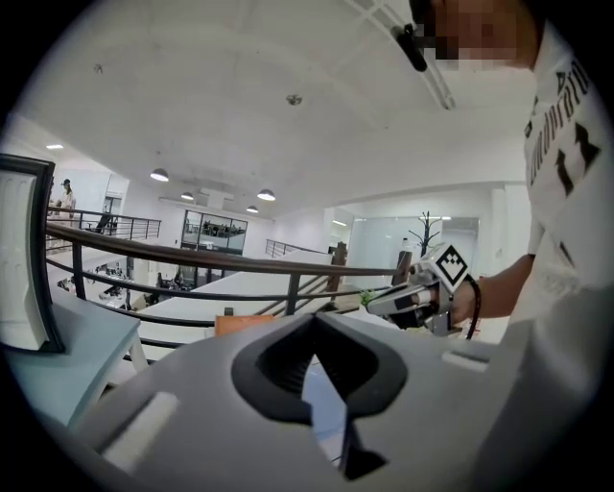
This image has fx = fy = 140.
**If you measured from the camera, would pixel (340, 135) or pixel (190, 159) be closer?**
pixel (340, 135)

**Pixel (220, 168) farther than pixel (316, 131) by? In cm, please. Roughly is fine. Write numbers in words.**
one hundred sixty-six centimetres

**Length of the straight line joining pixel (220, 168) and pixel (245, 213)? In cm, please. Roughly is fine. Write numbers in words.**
two hundred forty-seven centimetres

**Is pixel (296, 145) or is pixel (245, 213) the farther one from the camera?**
pixel (245, 213)

